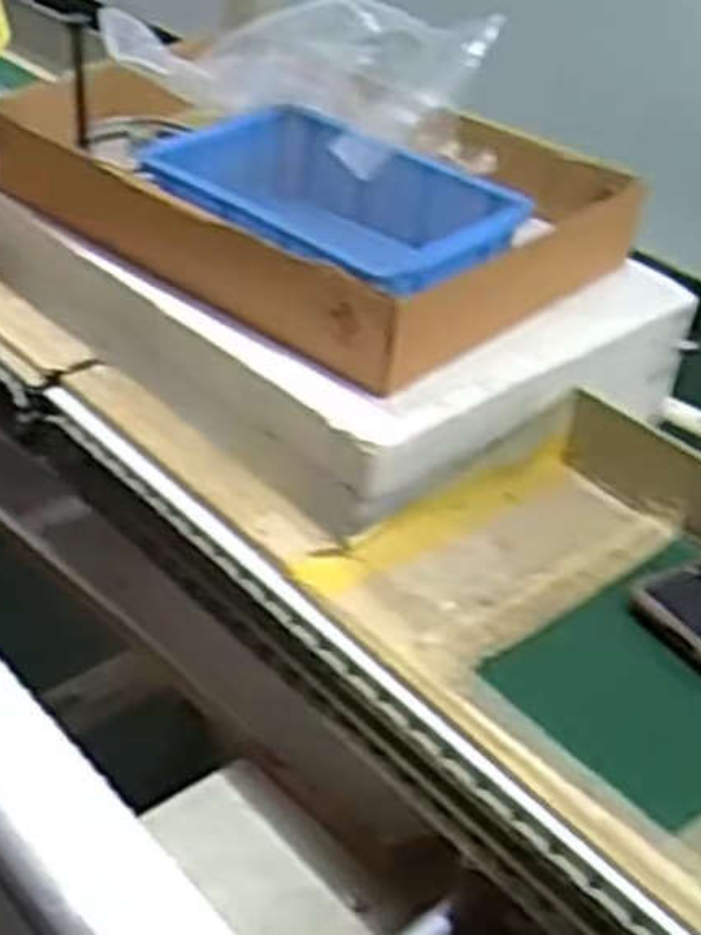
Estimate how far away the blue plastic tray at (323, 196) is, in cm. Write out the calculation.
Opposite edges: (171, 134), (487, 258)
Real span ≈ 19.5 cm
Span in pixels = √((487 - 171)² + (258 - 134)²) = 339 px
Focal length ≈ 1260 px
Distance from the camera = focal length · real span / span in pixels = 1260 · 19.5 / 339 = 72.5 cm
